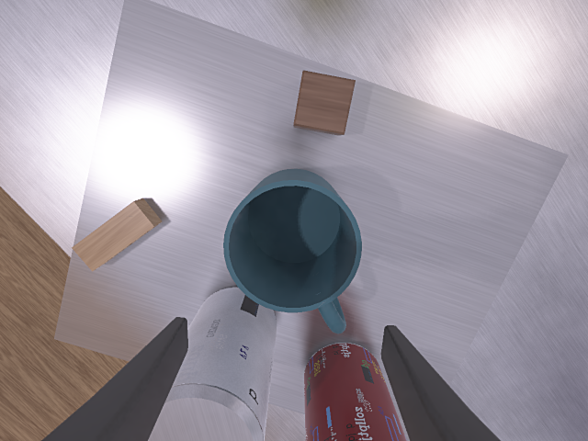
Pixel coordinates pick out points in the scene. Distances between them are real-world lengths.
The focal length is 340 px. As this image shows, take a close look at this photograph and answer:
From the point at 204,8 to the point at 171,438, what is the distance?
26.1 centimetres

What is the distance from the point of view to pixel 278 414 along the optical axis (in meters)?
0.31

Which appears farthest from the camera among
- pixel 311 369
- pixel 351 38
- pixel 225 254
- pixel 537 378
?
pixel 537 378

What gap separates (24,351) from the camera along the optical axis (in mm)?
556

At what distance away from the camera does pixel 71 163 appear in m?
0.26

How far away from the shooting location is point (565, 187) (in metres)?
0.26

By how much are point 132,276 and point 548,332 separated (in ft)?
1.14

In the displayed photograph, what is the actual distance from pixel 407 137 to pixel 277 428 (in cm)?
27.5

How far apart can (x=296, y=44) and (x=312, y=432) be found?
0.850ft

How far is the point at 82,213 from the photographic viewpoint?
0.27 metres

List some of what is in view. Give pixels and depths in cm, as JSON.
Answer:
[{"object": "can", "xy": [222, 374], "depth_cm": 17.6}, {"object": "mug", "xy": [294, 245], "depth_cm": 26.8}, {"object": "block", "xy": [323, 103], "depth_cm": 21.6}]

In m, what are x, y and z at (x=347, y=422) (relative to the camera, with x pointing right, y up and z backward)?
(0.032, -0.121, -0.206)

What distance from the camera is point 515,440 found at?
0.31 meters

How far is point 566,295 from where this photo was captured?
0.28m

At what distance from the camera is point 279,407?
0.31m

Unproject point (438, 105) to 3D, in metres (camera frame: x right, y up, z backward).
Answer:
(0.105, 0.083, -0.248)

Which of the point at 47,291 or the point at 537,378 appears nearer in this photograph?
the point at 537,378

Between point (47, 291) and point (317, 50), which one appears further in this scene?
point (47, 291)
